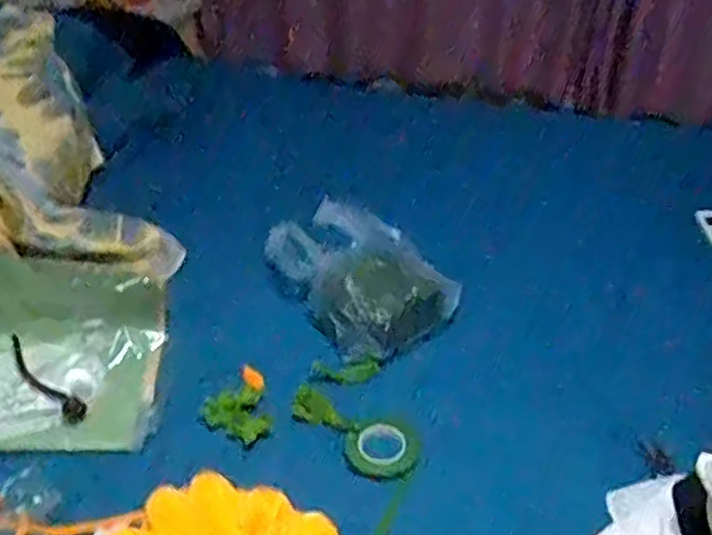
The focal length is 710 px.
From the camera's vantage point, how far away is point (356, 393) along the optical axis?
80.1 cm

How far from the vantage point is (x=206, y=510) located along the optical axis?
17.1cm

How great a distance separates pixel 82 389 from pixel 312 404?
0.251m

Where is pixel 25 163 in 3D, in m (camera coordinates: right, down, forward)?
(-0.426, -0.134, 0.919)

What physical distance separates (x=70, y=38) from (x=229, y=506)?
114.6cm

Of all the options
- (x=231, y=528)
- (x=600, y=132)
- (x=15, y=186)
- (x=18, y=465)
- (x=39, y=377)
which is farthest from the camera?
(x=15, y=186)

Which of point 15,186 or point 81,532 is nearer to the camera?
point 81,532

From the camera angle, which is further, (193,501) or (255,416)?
(255,416)

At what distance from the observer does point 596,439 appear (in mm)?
595

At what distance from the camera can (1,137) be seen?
2.956ft

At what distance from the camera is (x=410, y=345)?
787 millimetres

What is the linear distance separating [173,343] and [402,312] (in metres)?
0.274

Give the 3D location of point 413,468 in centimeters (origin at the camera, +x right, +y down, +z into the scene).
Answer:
(5.7, 19.8, 70.1)

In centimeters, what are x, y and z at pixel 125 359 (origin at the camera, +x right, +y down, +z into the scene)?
(-25.6, 10.2, 79.1)

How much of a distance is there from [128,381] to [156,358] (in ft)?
0.174

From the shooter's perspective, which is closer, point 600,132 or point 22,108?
point 600,132

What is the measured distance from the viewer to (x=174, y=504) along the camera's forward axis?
0.170m

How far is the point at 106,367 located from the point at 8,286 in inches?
5.34

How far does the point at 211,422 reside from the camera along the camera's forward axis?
73.2cm

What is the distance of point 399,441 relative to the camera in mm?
721

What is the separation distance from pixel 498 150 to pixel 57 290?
1.615 feet

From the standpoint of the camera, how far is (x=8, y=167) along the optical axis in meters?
0.898

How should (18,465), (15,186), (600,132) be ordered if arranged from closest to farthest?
(600,132)
(18,465)
(15,186)
